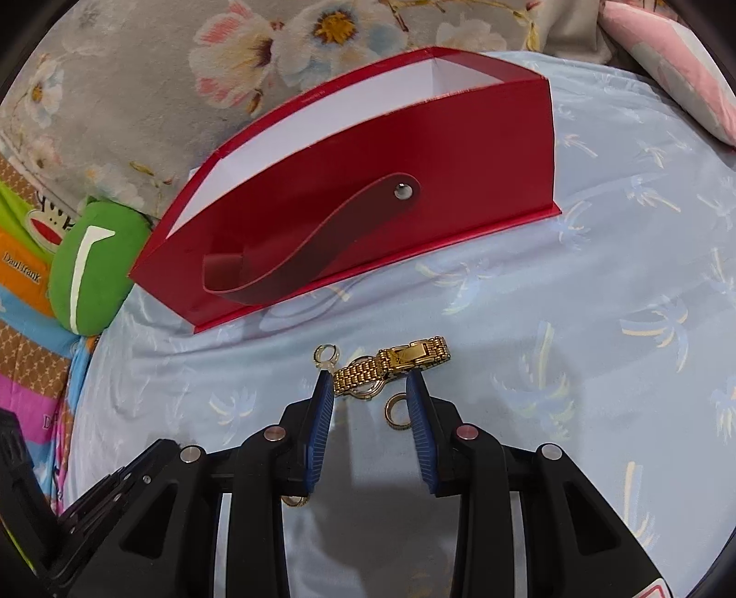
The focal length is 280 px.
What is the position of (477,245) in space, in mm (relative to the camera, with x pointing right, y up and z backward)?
(66, 39, -163)

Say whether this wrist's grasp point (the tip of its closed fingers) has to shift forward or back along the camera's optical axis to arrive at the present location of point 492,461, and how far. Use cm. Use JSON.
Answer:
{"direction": "back", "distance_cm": 6.5}

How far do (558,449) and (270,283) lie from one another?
0.148 m

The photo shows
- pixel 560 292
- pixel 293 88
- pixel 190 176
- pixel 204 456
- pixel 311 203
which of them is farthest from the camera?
pixel 190 176

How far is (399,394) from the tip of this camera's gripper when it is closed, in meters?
0.014

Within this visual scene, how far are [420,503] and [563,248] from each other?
0.507 feet

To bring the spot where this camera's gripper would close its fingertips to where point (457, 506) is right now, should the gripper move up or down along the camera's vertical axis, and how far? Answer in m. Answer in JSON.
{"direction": "down", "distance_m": 0.045}

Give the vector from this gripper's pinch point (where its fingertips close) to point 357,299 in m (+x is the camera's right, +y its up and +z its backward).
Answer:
(-0.009, 0.043, -0.048)

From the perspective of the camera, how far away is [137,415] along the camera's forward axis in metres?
0.222

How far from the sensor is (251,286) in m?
0.144

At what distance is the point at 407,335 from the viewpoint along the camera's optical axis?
0.491 feet

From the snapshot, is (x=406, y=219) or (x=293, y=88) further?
(x=293, y=88)

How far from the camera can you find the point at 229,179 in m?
0.341

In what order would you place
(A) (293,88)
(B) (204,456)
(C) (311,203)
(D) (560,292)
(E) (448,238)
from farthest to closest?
(A) (293,88), (E) (448,238), (C) (311,203), (D) (560,292), (B) (204,456)

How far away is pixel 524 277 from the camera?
139 millimetres

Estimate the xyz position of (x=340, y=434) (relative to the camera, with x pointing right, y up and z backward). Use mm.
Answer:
(-15, -63, -134)

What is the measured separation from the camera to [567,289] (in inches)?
4.87

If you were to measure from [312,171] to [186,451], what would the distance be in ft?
0.437

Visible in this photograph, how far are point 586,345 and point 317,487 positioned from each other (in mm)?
148

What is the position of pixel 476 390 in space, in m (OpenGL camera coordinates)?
(0.048, -0.037, -0.119)

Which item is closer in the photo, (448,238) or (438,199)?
(438,199)

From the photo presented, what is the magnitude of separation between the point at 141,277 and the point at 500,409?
0.265 m

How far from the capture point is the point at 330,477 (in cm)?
12.2

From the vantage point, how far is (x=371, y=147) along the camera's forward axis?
0.123 m

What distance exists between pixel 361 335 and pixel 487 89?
0.147 meters

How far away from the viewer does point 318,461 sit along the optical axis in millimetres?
80

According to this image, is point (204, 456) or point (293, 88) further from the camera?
point (293, 88)
